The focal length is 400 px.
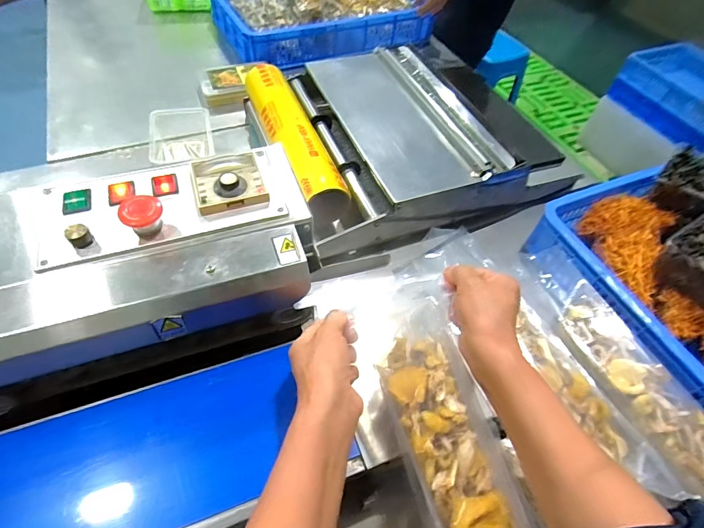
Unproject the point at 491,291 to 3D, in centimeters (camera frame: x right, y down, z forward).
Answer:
(12.7, 2.5, 36.1)

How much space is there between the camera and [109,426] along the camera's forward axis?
0.788 meters

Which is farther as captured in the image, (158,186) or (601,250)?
(601,250)

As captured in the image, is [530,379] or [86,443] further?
[86,443]

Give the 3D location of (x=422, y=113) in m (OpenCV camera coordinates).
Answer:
(0.143, -0.306, 0.805)

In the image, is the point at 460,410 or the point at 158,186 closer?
the point at 460,410

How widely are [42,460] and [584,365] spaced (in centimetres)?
90.8

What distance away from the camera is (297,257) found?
38.9 cm

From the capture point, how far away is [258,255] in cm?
38.7

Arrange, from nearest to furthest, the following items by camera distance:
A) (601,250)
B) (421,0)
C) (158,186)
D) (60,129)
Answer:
(158,186) → (601,250) → (60,129) → (421,0)

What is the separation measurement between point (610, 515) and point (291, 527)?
0.216m

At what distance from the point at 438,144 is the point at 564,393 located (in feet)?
1.542

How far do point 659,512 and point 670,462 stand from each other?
323mm

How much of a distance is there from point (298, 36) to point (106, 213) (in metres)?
0.844

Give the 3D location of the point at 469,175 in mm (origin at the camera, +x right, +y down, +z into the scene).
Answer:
(207, -156, 700)

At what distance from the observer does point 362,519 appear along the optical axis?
47.6 centimetres

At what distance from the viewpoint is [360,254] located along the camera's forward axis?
0.728m

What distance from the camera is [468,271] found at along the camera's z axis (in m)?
0.383

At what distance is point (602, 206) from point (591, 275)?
0.513 feet

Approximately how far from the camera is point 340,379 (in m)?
0.320

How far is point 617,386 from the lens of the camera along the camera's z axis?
540 mm

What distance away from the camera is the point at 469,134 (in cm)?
76.5

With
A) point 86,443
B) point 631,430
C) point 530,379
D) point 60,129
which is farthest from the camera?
point 60,129
